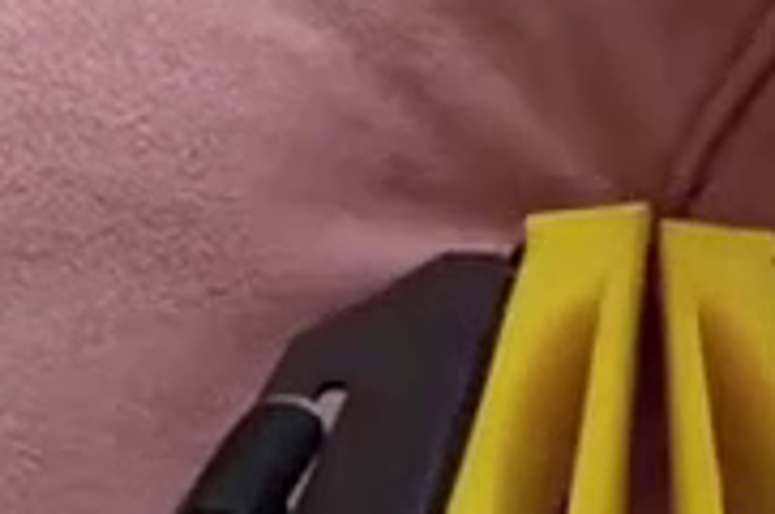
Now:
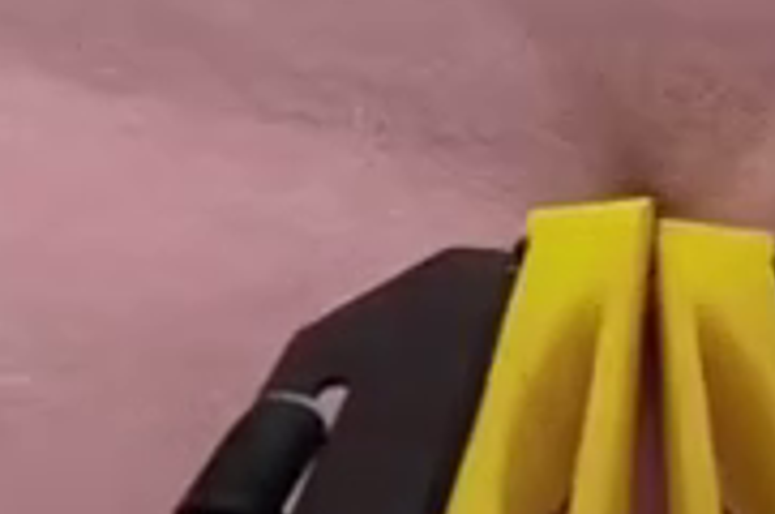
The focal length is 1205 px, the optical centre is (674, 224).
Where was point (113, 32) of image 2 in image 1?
out of view
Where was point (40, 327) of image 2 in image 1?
out of view
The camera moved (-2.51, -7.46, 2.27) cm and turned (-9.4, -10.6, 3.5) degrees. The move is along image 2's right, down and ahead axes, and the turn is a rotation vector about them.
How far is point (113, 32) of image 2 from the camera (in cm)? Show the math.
Match in image 1: out of view, so can't triangulate
Depth ≈ 16.8 cm
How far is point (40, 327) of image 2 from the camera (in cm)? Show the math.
Match in image 1: out of view, so can't triangulate
Depth ≈ 16.3 cm
